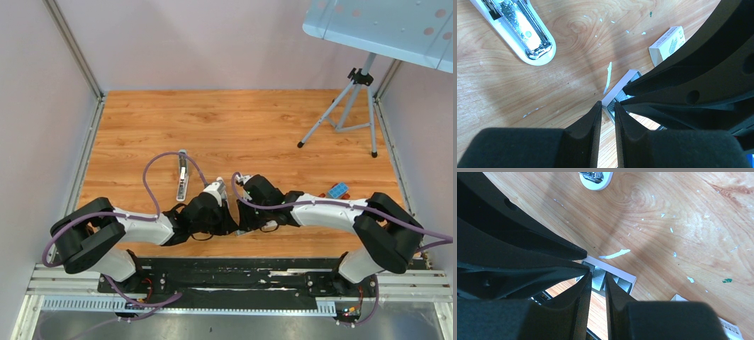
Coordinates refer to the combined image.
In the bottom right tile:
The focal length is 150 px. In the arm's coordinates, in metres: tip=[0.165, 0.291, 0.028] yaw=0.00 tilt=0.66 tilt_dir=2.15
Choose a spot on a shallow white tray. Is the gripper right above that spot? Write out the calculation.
Shallow white tray: pixel (613, 269)
Spot straight below the gripper: (600, 273)
Offset right in the picture: about 0.013 m
Offset up in the picture: about 0.005 m
Picture right, in the arm's axes = (cos(yaw), sin(yaw)) = (cos(0.00), sin(0.00)) = (1.000, 0.000)
Picture up, in the arm's axes = (-sin(yaw), cos(yaw)) = (0.000, 1.000)
Move = offset right * picture right + offset up * picture up = 0.013 * (1.000, 0.000) + 0.005 * (0.000, 1.000) = (0.013, 0.005) m
New position = tip + move = (0.165, 0.291) + (0.013, 0.005) = (0.178, 0.296) m
Distance to move = sqrt(0.013^2 + 0.005^2) = 0.014 m
Lined up (within 0.02 m)? 0.014 < 0.02, so yes
